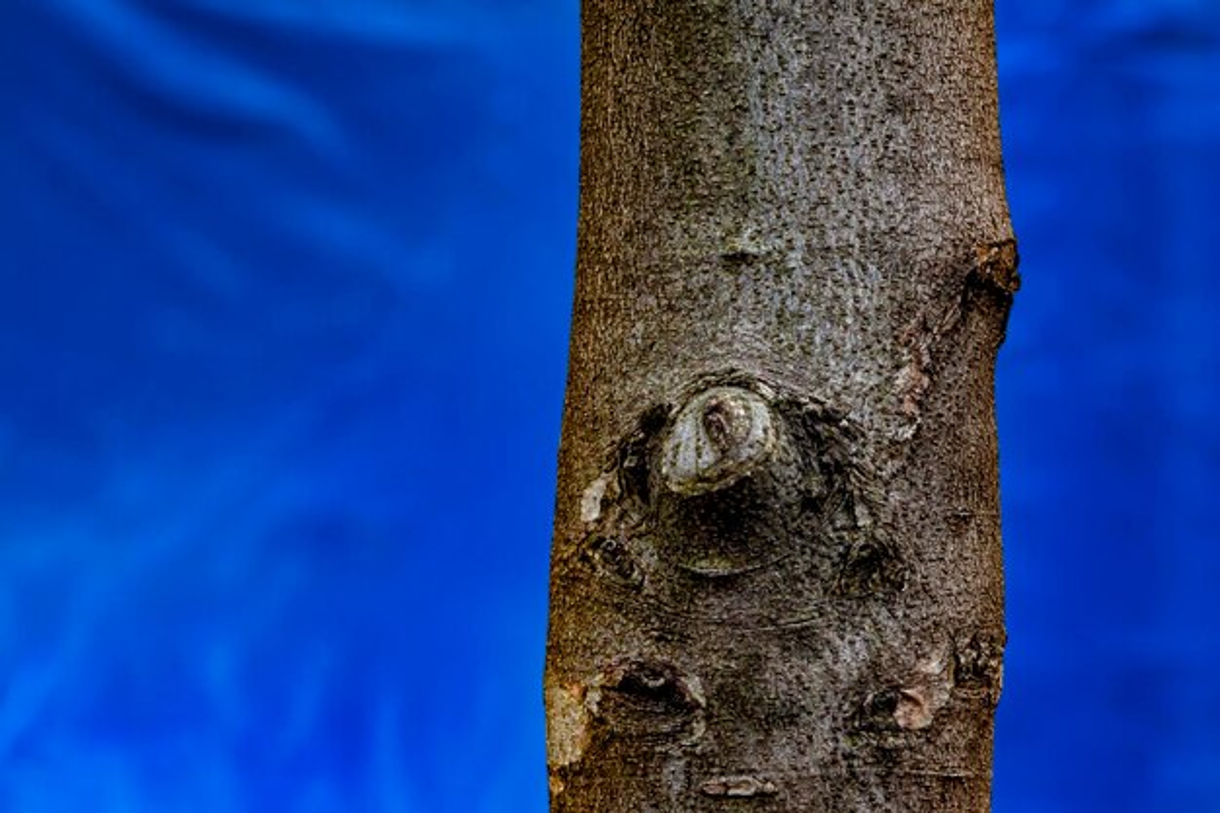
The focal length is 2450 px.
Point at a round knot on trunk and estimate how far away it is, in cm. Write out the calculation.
Pixel: (716, 441)
Edge pixels: (665, 482), (766, 402)
Size in pixels = sqrt((766 - 665)**2 + (482 - 402)**2) = 129 px
True size ~ 4.4 cm
Depth = focal length * true size / size in pixels = 2450 * 4.4 / 129 = 83.6 cm
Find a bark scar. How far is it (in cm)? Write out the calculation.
Pixel: (739, 786)
Edge pixels: (700, 786), (778, 788)
Size in pixels = sqrt((778 - 700)**2 + (788 - 786)**2) = 78 px
True size ~ 2.7 cm
Depth = focal length * true size / size in pixels = 2450 * 2.7 / 78 = 84.8 cm
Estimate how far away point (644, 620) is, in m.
0.856
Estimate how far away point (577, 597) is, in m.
0.879
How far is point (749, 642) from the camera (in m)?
0.842
